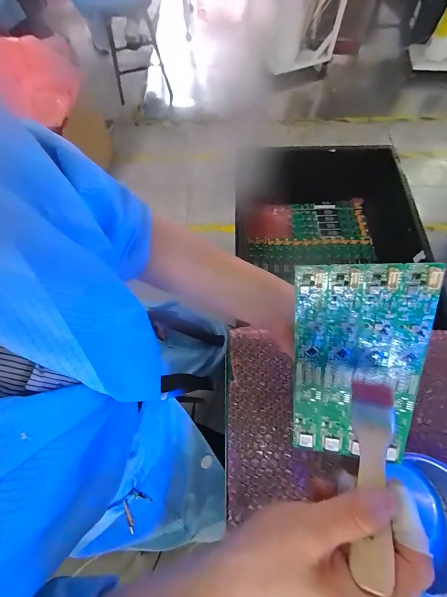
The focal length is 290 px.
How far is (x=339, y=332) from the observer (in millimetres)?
248

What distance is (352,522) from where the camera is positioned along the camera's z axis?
15.4 cm

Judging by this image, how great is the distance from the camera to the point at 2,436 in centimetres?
15.9

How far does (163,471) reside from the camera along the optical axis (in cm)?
41.0

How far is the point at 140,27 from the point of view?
2.002m

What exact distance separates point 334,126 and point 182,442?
2251mm

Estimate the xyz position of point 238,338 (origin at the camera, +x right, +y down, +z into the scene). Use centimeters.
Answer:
(2.2, 6.2, 42.0)

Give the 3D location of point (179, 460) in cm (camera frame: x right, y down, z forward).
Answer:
(-6.7, 24.8, 41.9)

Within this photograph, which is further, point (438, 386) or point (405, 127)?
point (405, 127)

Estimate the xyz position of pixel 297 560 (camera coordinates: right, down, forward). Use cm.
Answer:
(4.0, 14.3, 14.8)

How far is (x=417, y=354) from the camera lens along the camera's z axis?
0.780 ft

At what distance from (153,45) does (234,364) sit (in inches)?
107.12

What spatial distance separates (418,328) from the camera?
0.230 meters

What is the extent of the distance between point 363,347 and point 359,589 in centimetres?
15.9

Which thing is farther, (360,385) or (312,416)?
(312,416)

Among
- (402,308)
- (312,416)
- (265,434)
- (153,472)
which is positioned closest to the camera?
(402,308)

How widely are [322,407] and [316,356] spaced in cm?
5.9

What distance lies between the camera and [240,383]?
1.289 feet

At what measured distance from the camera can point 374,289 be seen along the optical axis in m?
0.228

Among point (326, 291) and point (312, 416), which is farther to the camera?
point (312, 416)

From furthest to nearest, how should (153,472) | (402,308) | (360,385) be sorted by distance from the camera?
(153,472) > (360,385) > (402,308)

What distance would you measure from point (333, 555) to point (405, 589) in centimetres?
3.4

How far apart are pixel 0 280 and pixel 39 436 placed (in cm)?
10.1
